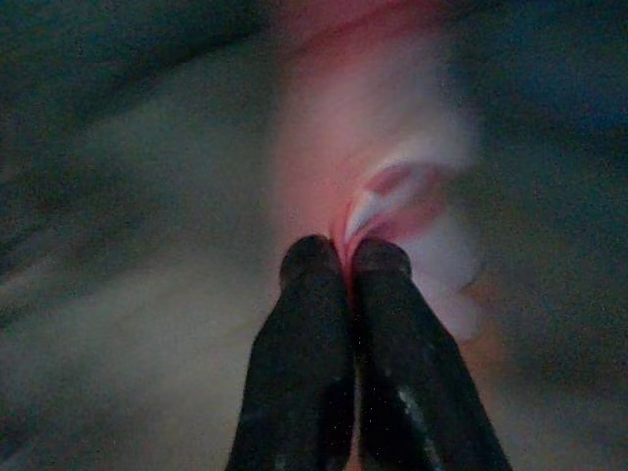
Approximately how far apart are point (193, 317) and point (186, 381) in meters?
0.124

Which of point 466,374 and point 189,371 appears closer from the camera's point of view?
point 466,374

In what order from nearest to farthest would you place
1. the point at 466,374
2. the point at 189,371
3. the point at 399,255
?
1. the point at 466,374
2. the point at 399,255
3. the point at 189,371

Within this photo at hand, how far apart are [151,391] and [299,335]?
0.817m

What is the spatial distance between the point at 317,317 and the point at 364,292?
0.012 meters

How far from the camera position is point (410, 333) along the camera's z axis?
0.062 m

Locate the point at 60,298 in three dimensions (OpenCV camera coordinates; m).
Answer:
(-0.524, 0.124, 0.815)

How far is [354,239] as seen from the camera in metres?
0.094

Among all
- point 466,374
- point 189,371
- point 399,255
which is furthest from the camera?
point 189,371

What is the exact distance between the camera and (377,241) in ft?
0.288

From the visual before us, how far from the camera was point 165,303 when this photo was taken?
831 mm

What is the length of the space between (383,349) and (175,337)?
818 millimetres

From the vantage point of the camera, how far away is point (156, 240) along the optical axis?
908 millimetres

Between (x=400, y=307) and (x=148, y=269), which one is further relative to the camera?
(x=148, y=269)

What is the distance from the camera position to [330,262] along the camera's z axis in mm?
82

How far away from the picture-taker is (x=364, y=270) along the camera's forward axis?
0.079 meters

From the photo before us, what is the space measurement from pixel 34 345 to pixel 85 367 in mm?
111

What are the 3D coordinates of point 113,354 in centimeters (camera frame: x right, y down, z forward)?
(-39.8, 22.9, 78.4)

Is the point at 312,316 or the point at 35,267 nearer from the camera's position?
the point at 312,316

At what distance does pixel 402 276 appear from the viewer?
0.076 metres

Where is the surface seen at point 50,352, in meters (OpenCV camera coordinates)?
(-0.518, 0.223, 0.777)

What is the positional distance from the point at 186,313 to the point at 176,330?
0.127ft

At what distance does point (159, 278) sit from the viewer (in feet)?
2.813
